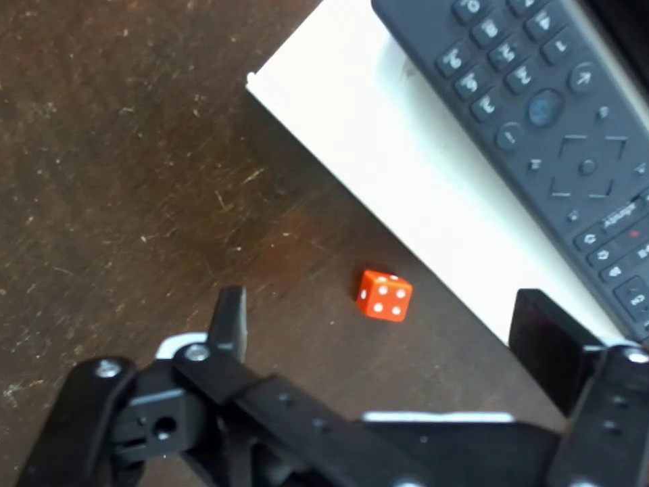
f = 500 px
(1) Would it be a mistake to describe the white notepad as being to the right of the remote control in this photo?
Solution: Yes
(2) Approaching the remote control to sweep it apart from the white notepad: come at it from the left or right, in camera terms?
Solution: Left
